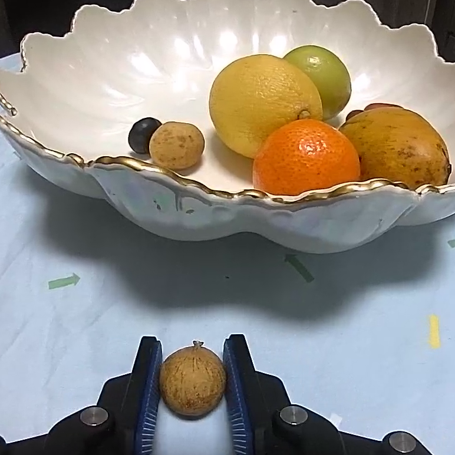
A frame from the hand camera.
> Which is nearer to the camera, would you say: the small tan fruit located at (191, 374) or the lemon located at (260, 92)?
The small tan fruit
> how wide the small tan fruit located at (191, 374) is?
2.2 cm
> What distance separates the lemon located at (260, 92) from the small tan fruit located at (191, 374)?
11.8 cm
